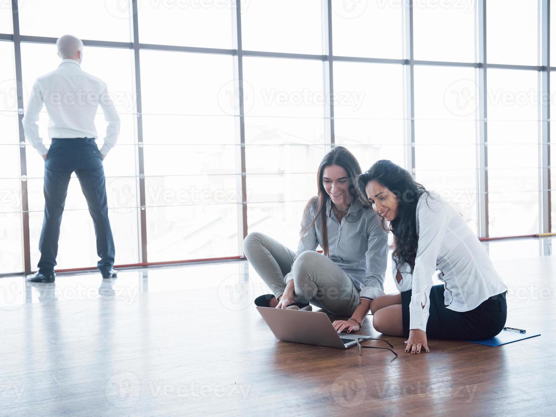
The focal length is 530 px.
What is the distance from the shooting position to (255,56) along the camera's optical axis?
4.44m

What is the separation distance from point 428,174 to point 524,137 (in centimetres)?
121

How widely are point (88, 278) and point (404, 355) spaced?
245 centimetres

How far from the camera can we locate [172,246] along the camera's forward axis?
426 centimetres

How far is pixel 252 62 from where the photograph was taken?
14.6 feet

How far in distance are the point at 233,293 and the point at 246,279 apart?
1.47ft

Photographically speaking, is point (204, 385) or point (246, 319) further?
point (246, 319)

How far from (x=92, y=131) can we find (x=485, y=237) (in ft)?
12.5

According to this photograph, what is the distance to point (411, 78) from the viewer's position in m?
4.96

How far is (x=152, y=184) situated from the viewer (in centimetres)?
418

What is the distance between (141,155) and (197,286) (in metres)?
1.44

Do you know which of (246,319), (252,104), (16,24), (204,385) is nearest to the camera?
(204,385)

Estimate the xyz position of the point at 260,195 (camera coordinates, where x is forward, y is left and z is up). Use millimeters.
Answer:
(4525, 145, 107)

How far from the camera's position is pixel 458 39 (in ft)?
17.1

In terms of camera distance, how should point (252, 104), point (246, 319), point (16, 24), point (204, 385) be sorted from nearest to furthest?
point (204, 385), point (246, 319), point (16, 24), point (252, 104)

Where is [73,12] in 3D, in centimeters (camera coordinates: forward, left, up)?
(393, 152, 146)

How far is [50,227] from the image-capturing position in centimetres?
325

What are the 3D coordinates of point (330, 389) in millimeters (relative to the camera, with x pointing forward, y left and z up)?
(1394, -137, -471)

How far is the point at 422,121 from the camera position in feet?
16.7

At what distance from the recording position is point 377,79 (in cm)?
495

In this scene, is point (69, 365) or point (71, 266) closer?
point (69, 365)

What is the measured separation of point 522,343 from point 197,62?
131 inches
